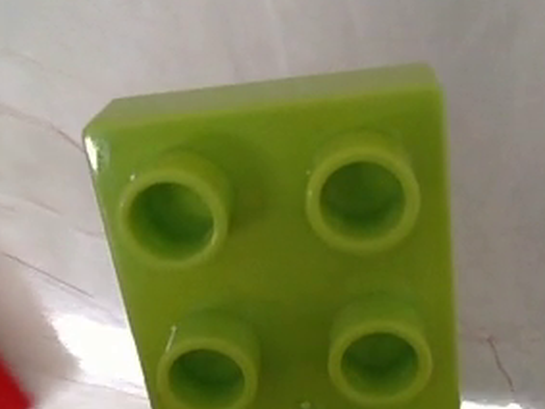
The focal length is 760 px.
What depth does the camera see the spot at pixel (465, 60) at, in centimetres? 11.2 centimetres
What depth does the camera see the spot at pixel (49, 394) at, in centimetres? 13.6 centimetres
What depth does the camera see the spot at pixel (391, 0) at, in centimetres? 11.2 centimetres
What depth does the camera see the spot at pixel (441, 375) at, in centimetres? 7.4 centimetres
What depth does the camera see the spot at pixel (43, 145) at, in centimetres? 12.7 centimetres
What depth does the camera see the spot at pixel (95, 296) at, in centimetres? 13.0 centimetres
